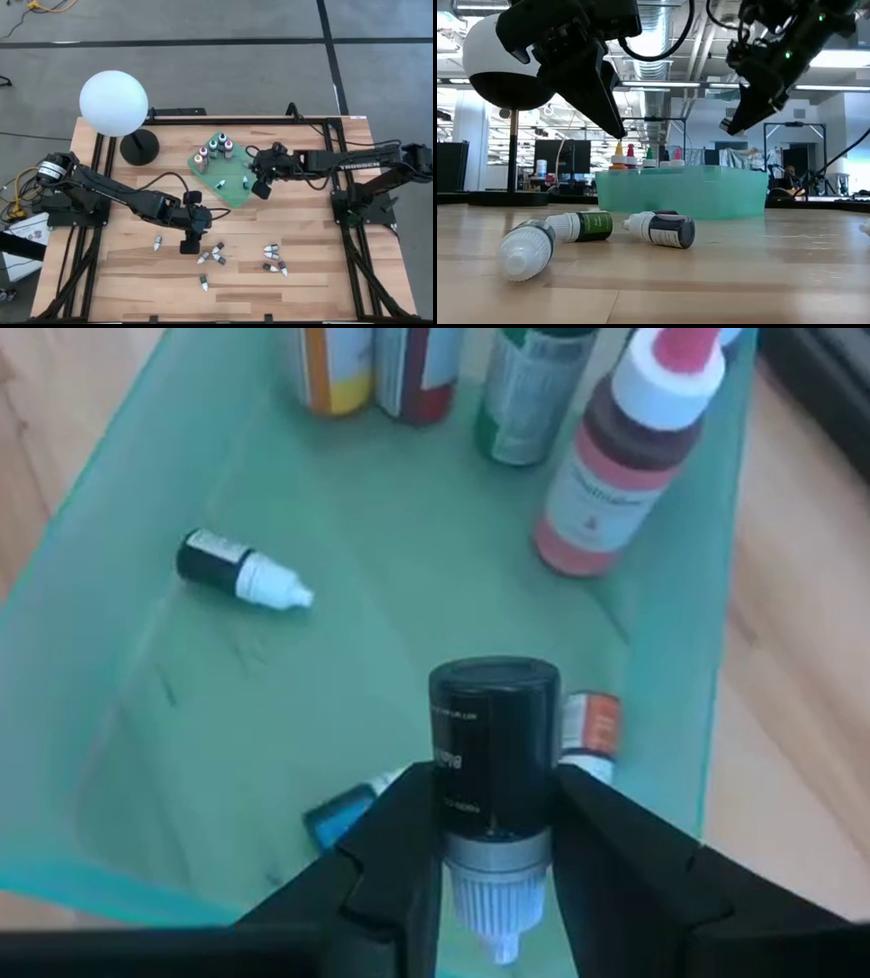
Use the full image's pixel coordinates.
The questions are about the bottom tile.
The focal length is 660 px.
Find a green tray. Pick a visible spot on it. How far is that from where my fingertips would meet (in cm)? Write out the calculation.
Where the fingertips would meet: at (494, 787), depth ≈ 10.9 cm
Green tray: at (47, 712), depth ≈ 19.6 cm
Ahead = object depth - fingertip depth = 19.6 - 10.9 = 8.7 cm
Right of the fingertips ≈ -12.6 cm
Down from the fingertips ≈ -0.8 cm
Total distance = sqrt(ahead^2 + right^2 + down^2) = sqrt(8.7^2 + (-12.6)^2 + (-0.8)^2) = 15.3 cm
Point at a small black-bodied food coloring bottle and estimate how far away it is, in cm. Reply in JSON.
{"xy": [492, 782], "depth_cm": 9.2}
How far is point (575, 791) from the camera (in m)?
0.092
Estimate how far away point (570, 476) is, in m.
0.216
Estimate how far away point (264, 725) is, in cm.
22.7
